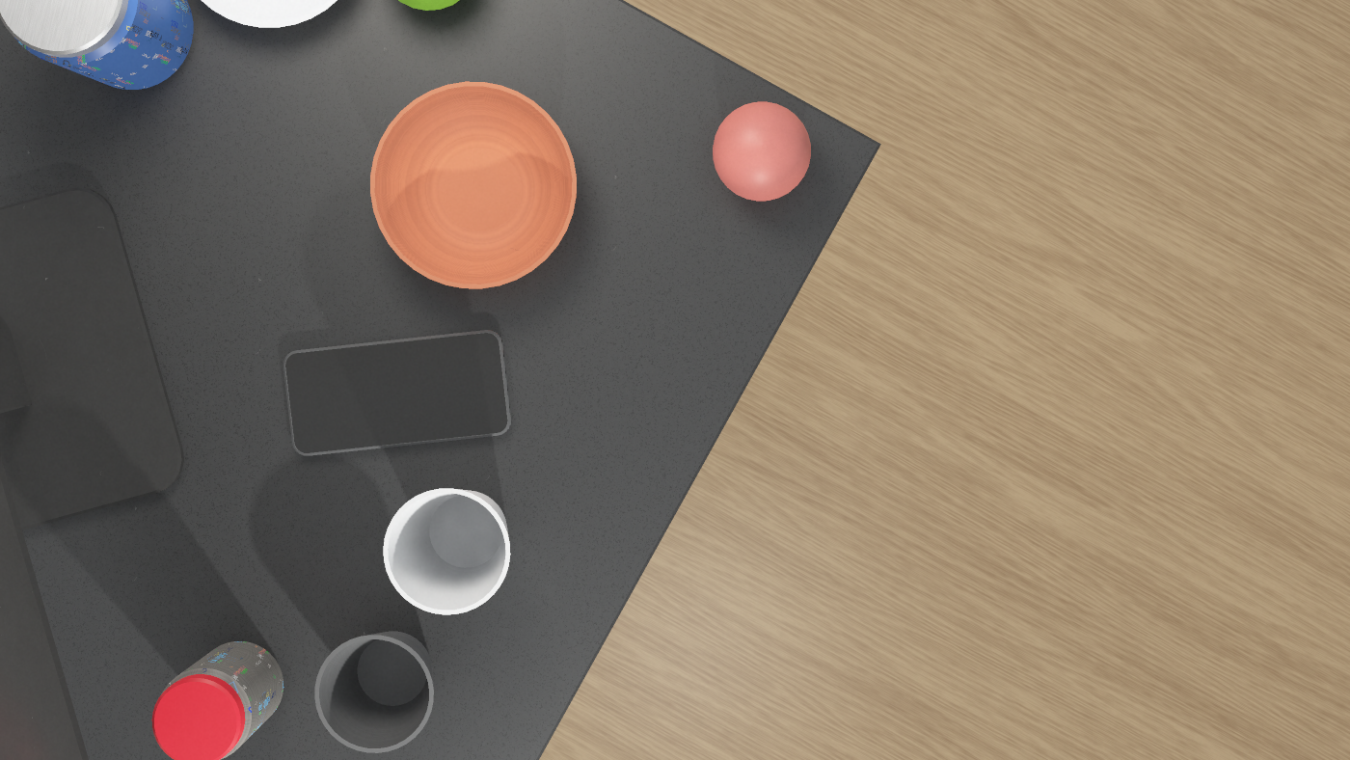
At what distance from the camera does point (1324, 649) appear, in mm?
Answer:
About 2153 millimeters.
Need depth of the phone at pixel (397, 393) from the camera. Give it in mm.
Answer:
I'd say 1185 millimeters.
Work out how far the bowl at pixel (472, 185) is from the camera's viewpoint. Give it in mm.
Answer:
Roughly 1183 millimeters from the viewpoint.
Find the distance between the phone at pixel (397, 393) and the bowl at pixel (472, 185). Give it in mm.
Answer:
About 154 millimeters apart.
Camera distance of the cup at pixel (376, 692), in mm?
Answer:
I'd say 1197 millimeters.
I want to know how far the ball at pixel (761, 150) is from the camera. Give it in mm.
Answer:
Close to 1119 millimeters.
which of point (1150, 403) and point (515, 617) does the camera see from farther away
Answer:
Point (1150, 403).
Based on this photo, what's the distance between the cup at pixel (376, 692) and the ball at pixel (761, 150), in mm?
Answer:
It's about 463 millimeters.
